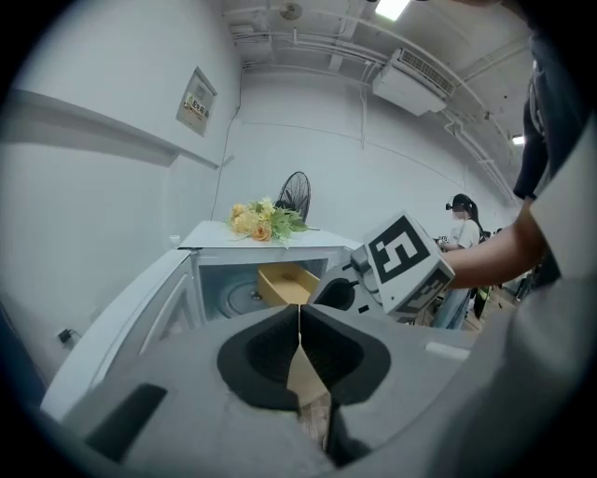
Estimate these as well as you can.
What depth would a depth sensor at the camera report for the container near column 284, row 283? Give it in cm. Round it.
Approx. 35 cm.
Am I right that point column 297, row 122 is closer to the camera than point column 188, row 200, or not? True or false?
False.
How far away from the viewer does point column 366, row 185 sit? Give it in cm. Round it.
Approx. 177 cm.
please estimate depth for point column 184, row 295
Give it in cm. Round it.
Approx. 15 cm.
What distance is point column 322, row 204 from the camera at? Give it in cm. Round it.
Approx. 179 cm.
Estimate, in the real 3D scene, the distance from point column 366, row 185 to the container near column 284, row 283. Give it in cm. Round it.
Approx. 190 cm.
